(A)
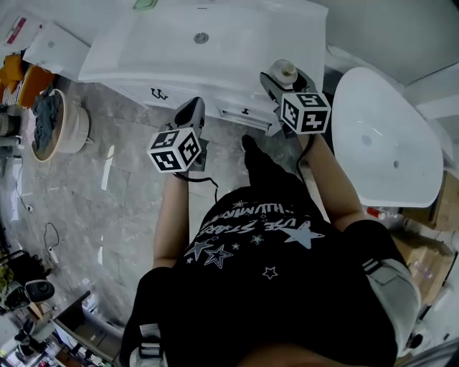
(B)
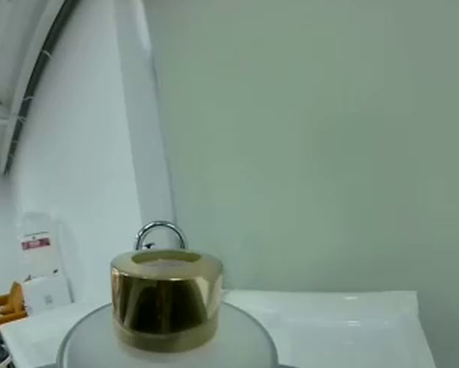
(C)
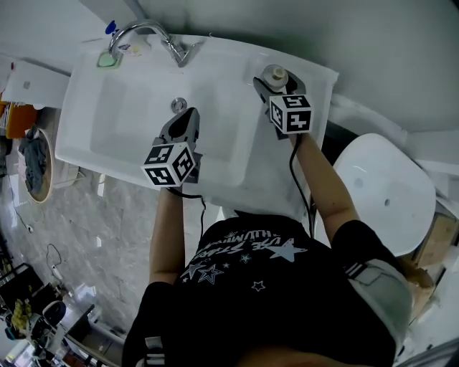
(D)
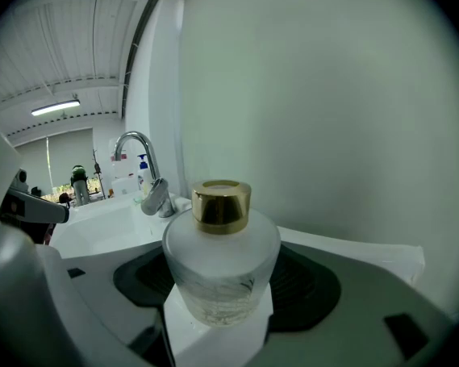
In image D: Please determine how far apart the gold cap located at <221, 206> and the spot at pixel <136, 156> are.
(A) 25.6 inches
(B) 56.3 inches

B

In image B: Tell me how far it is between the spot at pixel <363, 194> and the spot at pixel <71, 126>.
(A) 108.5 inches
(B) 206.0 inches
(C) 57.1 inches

C

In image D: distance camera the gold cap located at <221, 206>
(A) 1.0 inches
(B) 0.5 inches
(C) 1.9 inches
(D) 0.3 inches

C

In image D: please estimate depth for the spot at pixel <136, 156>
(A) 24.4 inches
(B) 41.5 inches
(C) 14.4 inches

B

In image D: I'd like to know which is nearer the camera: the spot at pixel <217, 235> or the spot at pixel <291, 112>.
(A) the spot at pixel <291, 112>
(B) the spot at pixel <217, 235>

B

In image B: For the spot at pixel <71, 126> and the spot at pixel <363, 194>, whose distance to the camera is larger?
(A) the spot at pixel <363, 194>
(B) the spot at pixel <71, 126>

B

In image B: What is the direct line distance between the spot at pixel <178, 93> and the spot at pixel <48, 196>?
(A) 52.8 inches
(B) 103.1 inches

A

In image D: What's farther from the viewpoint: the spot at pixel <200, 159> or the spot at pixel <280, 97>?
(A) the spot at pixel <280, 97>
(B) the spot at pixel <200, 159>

B

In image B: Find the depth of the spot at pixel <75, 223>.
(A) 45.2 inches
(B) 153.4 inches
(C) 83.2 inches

A

